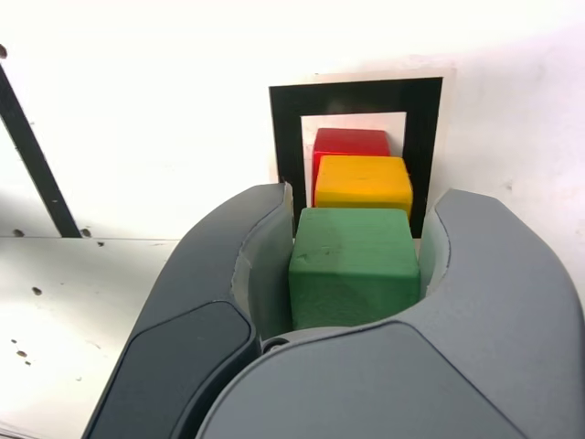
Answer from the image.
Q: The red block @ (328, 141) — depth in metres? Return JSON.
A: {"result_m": 0.197}
